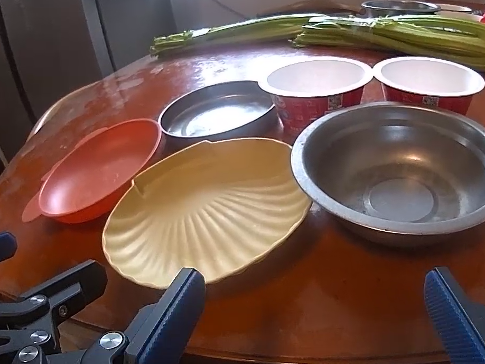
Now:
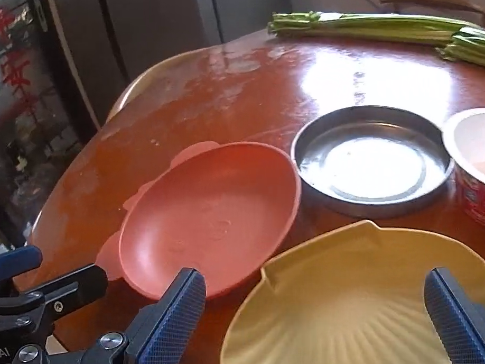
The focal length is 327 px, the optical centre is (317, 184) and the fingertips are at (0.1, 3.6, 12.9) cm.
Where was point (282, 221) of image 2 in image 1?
[147, 156]
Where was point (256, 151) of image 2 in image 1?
[134, 124]
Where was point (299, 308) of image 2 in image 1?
[162, 205]
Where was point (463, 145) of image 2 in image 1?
[277, 82]
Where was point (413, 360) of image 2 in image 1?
[241, 219]
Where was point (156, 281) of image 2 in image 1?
[67, 212]
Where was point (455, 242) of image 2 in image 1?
[267, 139]
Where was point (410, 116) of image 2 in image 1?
[252, 83]
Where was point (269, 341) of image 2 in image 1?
[141, 227]
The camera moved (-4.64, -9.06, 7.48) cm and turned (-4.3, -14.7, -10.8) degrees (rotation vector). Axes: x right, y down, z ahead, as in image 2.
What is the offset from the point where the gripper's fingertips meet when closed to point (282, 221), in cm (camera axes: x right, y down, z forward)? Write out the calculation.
Same point in image 1: (147, 156)
Lens distortion: significant, but it mostly cancels in the depth
With the camera's turn undone = (147, 156) rotated by (4.3, 14.7, 10.8) degrees = (251, 113)
Parallax in y = 113 - 221 = -108 px
Pixels from centre = 113 - 184 = -71 px
Depth = (focal length × move down - pixels from centre × move ahead) / parallax = (327 × (-9.06) - (-71) × 7.48) / (-108) = (-2962.62 - (-531.08)) / (-108) = -2431.54 / (-108) = 22.5 cm
Right of the camera = (x - centre x) × depth / focal length = (282 - 317) × 22.5 / 327 = -2.4 cm
Down from the camera = (y - centre y) × depth / focal length = (221 - 184) × 22.5 / 327 = 2.5 cm
From the fingertips = (right, down, depth) - fingertips = (-2.4, 2.5, 22.5) - (0.1, 3.6, 12.9) = (-2.5, -1.1, 9.6) cm
If I closed now, would that point be between the fingertips? no
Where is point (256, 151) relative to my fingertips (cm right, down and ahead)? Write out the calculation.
Same point in image 1: (134, 124)
Lens distortion: too large to triangulate
Depth ≈ 27.0 cm
Right of the camera = (x - centre x) × depth / focal length = (256 - 317) × 27.0 / 327 = -5.0 cm
Down from the camera = (y - centre y) × depth / focal length = (151 - 184) × 27.0 / 327 = -2.7 cm
From the fingertips = (right, down, depth) - fingertips = (-5.0, -2.7, 27.0) - (0.1, 3.6, 12.9) = (-5.1, -6.3, 14.1) cm
If I closed now, would that point be between the fingertips? no
